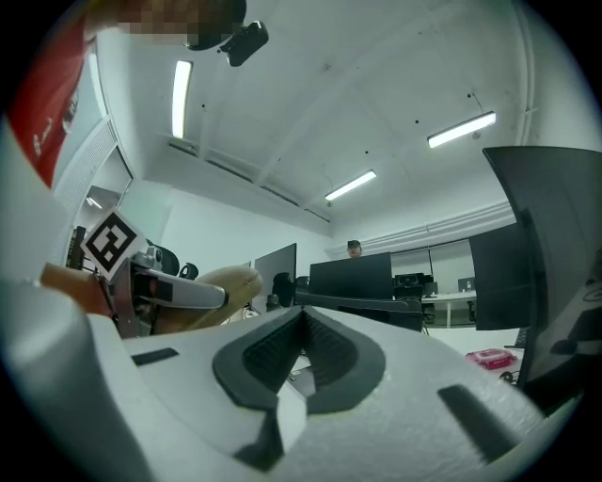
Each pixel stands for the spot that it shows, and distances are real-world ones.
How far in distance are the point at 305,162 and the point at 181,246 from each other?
292.8cm

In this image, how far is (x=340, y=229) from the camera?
13.809 ft

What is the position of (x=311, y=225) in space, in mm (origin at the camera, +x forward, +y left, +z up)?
(4169, -288, 389)

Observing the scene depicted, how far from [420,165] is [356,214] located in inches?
79.25

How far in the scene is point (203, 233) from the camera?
243.5 cm

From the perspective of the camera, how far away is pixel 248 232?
3.003m

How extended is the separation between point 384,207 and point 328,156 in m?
1.784

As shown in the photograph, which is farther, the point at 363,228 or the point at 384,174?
the point at 363,228

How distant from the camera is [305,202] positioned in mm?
3928

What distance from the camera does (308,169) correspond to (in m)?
2.959

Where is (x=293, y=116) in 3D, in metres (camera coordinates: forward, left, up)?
(1.867, 0.146, 1.969)

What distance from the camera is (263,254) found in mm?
3081

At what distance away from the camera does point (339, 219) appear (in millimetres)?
4302

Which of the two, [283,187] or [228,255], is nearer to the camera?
[228,255]

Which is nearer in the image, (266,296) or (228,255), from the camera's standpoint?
(266,296)

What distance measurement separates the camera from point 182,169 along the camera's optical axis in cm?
239.3

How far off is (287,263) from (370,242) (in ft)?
9.600

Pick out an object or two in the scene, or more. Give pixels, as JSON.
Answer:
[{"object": "case", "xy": [222, 282]}]
